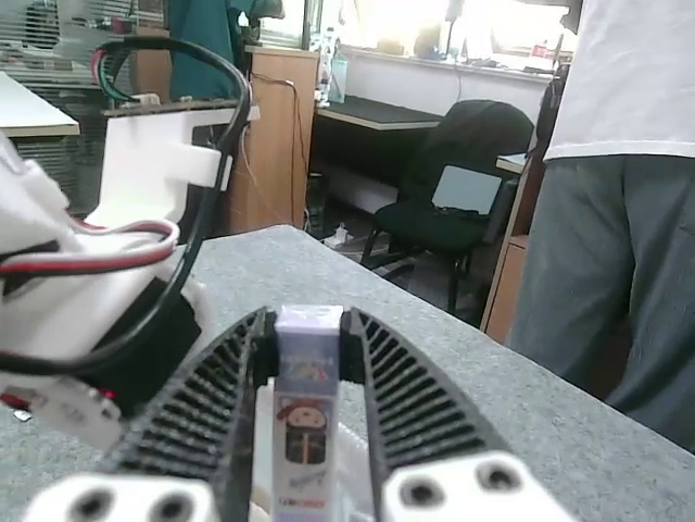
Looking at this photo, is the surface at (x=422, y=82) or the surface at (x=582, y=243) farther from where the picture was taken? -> the surface at (x=422, y=82)
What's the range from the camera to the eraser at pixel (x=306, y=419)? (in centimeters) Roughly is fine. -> ~13 cm
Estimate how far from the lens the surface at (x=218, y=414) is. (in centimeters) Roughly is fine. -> ~9 cm
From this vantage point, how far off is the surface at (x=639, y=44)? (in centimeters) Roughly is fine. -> ~59 cm
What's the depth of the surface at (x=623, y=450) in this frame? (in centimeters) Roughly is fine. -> ~42 cm
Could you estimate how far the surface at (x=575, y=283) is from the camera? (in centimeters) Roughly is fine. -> ~71 cm
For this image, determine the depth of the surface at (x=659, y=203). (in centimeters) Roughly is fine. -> ~60 cm
